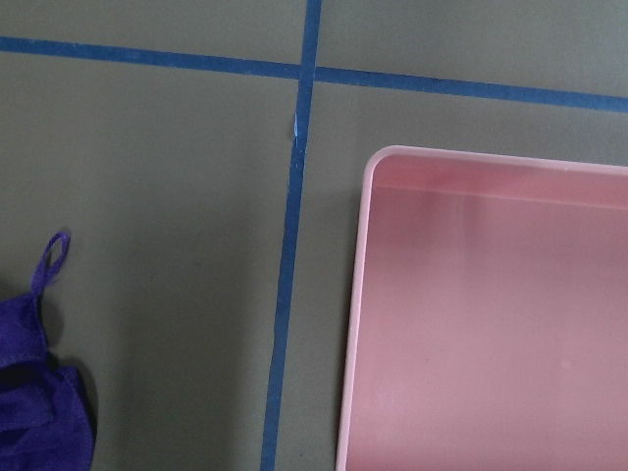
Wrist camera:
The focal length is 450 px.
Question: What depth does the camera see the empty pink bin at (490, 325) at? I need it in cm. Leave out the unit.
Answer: 31.6

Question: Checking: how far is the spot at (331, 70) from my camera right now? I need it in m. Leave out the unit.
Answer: 0.314

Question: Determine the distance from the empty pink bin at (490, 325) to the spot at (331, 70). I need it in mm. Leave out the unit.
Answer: 209

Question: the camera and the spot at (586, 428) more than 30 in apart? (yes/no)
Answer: No.

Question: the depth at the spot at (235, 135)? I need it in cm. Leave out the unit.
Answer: 31.6

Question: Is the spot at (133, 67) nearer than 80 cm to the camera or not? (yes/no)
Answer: Yes.

